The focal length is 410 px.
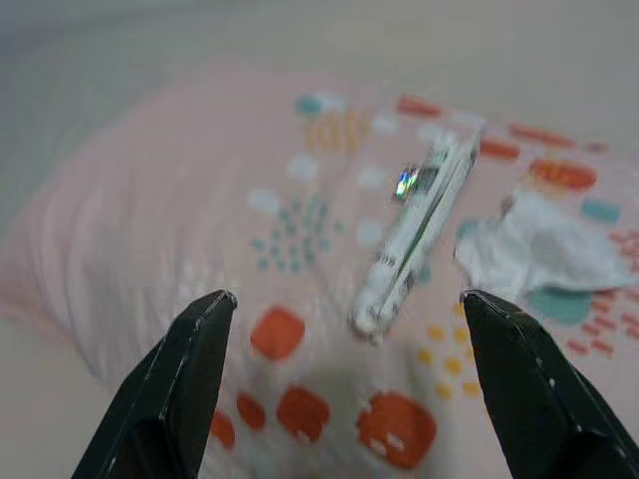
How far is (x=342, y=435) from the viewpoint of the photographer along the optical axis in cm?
21.1

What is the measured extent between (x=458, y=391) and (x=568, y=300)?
2.92 inches

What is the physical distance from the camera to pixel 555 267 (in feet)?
0.672

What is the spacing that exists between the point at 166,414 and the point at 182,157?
29.4 cm

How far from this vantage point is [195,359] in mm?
82

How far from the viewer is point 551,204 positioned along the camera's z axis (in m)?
0.236

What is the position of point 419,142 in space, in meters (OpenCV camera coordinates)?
(0.072, -0.067, 0.292)

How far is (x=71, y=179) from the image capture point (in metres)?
0.355

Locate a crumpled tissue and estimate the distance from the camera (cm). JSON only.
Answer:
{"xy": [538, 249], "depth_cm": 21.1}

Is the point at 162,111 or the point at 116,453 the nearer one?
the point at 116,453

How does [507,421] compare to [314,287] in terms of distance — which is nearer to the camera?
[507,421]

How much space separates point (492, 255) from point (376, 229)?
6.9 centimetres

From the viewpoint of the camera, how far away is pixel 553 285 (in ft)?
0.667

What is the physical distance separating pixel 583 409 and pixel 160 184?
1.034 ft

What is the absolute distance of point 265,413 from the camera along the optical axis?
235 millimetres

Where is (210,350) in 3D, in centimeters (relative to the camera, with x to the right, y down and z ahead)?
(-2.5, 2.6, 9.3)

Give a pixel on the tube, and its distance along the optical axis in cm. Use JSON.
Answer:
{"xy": [415, 237], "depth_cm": 22.8}

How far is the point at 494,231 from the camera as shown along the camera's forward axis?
22.5 centimetres

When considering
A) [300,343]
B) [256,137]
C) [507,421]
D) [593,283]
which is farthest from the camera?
[256,137]
